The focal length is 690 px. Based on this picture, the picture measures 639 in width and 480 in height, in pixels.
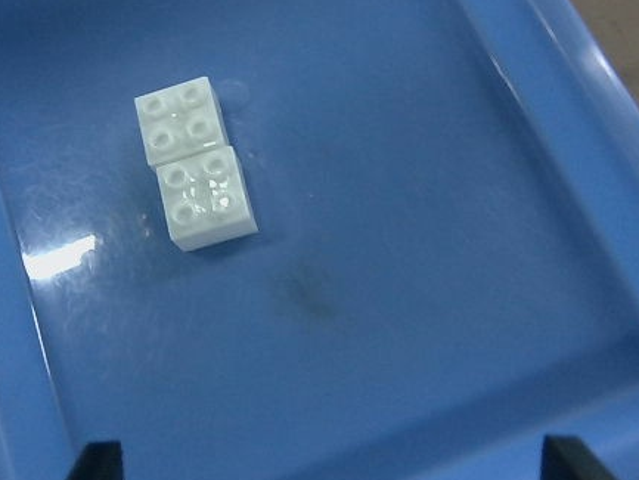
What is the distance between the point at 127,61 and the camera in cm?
30.5

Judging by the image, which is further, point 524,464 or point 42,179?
point 42,179

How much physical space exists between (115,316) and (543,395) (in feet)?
0.541

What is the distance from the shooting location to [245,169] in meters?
0.286

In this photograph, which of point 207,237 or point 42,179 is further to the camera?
point 42,179

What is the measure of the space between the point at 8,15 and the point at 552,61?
0.810 feet

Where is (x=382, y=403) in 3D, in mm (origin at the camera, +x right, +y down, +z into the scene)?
(23, 60, 257)

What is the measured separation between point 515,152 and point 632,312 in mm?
73

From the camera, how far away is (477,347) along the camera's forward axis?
260 mm

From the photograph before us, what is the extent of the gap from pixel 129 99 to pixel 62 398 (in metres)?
0.130

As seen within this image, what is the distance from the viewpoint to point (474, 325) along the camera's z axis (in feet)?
0.859

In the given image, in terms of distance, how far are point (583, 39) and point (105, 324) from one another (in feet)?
0.699

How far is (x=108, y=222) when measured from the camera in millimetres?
285

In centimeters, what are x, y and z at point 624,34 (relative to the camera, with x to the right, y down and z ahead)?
(12.7, -8.5, 28.9)

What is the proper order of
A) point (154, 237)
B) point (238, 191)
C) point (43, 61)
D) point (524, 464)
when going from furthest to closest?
1. point (43, 61)
2. point (154, 237)
3. point (238, 191)
4. point (524, 464)

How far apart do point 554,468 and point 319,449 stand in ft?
0.408

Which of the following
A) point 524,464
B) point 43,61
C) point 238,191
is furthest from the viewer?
point 43,61

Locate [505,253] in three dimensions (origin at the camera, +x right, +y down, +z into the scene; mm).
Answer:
(71, 5, 268)

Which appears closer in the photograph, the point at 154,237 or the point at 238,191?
the point at 238,191

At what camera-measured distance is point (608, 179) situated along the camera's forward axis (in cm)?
25.4

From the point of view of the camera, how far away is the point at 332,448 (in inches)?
10.03

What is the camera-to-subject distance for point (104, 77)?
0.303 metres

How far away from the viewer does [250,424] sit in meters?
0.259
